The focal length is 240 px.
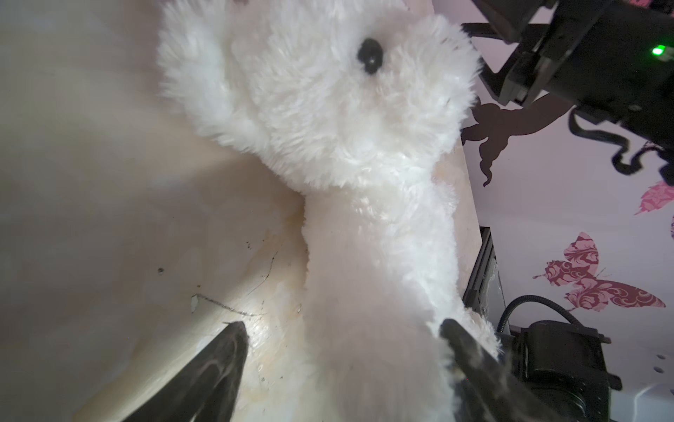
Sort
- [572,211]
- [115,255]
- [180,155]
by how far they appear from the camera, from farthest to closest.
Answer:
[572,211] → [180,155] → [115,255]

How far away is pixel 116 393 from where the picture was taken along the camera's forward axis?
3.60 inches

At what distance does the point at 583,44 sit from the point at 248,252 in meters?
0.245

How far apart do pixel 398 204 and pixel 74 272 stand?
13.2 cm

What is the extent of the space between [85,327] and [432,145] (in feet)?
0.506

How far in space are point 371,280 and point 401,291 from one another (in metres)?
0.013

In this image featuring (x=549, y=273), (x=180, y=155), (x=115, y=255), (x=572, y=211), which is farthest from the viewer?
(x=549, y=273)

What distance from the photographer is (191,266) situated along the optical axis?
11.4cm

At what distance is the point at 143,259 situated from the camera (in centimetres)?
10.1

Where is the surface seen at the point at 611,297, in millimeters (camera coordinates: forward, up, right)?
(486, -188, 559)

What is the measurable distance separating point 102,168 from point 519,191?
65.4 centimetres

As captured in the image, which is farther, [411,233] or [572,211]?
[572,211]

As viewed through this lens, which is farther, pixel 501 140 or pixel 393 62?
pixel 501 140

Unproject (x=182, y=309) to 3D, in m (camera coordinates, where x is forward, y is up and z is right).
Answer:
(0.110, -0.047, -0.074)

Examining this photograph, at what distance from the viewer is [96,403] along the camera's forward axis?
8.7 centimetres

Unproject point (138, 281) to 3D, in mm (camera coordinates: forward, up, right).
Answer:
(99, -32, -86)

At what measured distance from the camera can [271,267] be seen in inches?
5.73

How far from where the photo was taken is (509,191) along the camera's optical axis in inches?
21.08

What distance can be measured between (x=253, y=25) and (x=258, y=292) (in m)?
0.123

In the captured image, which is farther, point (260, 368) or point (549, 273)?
point (549, 273)

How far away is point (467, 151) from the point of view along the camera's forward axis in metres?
0.559

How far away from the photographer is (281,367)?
14.3cm

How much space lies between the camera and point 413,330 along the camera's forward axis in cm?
9.5
